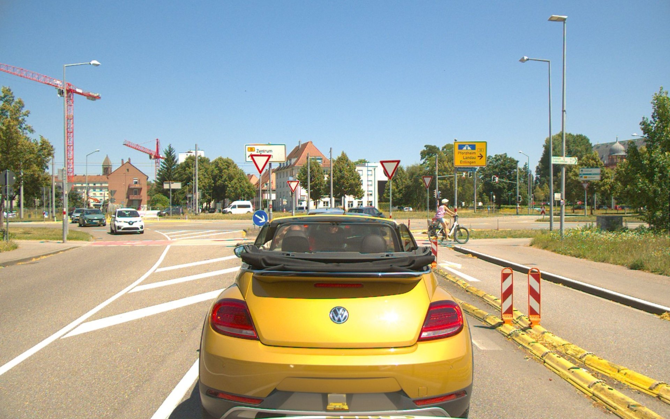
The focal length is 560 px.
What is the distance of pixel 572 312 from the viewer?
854 cm

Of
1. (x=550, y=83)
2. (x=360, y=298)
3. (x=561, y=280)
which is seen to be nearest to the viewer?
(x=360, y=298)

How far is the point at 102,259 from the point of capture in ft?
59.7

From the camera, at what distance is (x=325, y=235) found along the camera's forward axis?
4.65 metres

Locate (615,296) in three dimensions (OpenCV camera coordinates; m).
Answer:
(4.80, 1.51, 9.84)

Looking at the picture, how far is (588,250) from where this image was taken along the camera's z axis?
1599cm

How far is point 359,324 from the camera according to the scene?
3239 mm

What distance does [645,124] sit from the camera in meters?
23.7

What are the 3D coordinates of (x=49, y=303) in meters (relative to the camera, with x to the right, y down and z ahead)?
(-4.85, 1.55, 9.37)

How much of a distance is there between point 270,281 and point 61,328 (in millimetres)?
5163

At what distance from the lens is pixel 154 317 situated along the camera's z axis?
309 inches

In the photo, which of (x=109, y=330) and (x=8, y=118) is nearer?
(x=109, y=330)

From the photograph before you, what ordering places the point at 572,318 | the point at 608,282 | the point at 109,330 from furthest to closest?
the point at 608,282 → the point at 572,318 → the point at 109,330

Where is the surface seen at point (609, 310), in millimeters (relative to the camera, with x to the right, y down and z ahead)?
(4170, 1544, 8729)

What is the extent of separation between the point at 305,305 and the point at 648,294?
27.2 feet

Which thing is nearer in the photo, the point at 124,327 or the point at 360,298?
the point at 360,298

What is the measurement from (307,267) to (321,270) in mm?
90

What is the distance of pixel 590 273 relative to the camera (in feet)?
40.6

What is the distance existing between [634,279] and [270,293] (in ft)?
33.2

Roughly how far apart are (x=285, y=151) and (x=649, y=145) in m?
15.7

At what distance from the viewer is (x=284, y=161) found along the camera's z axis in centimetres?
2554

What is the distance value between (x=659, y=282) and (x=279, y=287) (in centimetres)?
981
